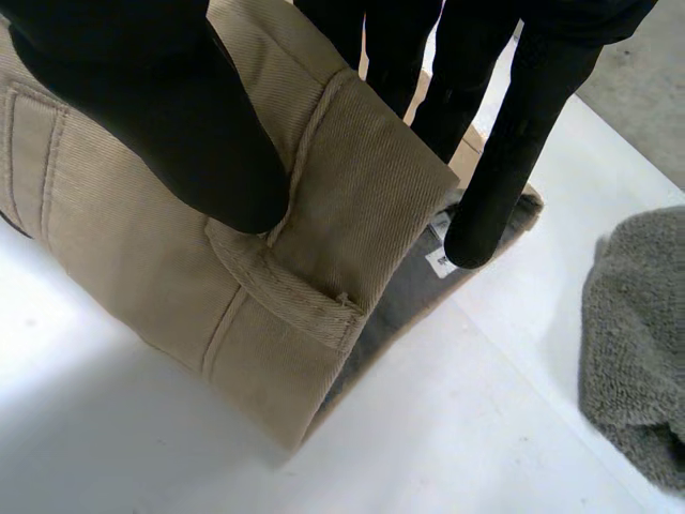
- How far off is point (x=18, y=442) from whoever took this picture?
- ~5.4 inches
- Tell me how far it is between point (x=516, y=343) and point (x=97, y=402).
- ~8.5 inches
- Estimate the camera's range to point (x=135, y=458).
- ~5.8 inches
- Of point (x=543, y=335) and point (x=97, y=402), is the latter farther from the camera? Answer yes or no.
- no
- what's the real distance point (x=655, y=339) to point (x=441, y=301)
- ~5.7 inches
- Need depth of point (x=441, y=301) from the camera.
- ~9.2 inches
